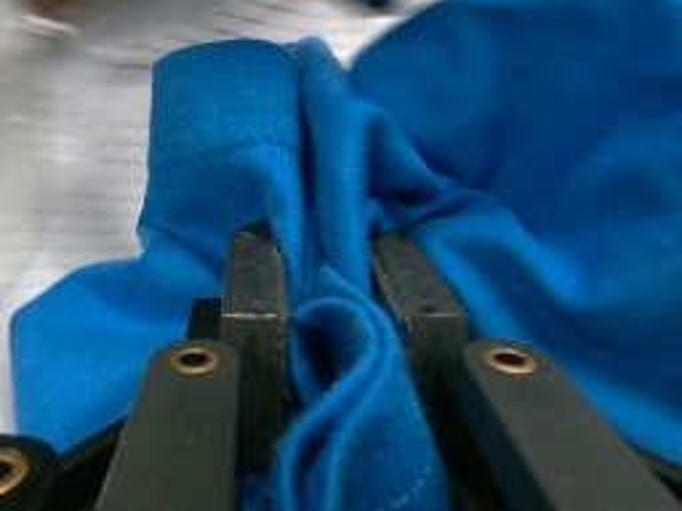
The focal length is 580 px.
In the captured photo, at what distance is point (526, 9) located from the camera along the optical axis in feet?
0.364

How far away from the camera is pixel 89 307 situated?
4.68 inches

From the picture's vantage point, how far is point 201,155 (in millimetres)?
116

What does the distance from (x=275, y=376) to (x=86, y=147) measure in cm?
14.1

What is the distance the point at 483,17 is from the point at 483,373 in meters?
0.078

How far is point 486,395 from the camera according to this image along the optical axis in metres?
0.068

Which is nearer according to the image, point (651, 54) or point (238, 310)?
point (238, 310)

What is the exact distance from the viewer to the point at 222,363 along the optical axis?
7.0 centimetres

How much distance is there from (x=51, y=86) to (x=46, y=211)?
0.061 m

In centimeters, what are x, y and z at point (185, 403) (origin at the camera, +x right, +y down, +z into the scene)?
(-1.7, 1.6, 6.2)

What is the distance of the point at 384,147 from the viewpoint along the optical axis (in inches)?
4.62

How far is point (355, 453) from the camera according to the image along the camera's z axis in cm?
6.8

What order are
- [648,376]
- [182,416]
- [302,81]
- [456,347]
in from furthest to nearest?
[302,81]
[648,376]
[456,347]
[182,416]

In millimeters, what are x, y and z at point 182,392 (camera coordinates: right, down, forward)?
(-18, 15, 64)

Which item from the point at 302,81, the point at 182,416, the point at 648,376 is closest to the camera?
the point at 182,416

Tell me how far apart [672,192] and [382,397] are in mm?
62

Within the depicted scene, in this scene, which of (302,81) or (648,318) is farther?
(302,81)

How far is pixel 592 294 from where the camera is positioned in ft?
0.334

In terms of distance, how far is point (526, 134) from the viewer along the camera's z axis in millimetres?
116

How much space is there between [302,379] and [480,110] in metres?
0.067

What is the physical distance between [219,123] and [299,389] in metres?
0.060

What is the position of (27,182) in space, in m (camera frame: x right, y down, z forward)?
(-0.100, -0.023, 0.173)

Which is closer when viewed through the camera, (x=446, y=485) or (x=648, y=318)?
(x=446, y=485)
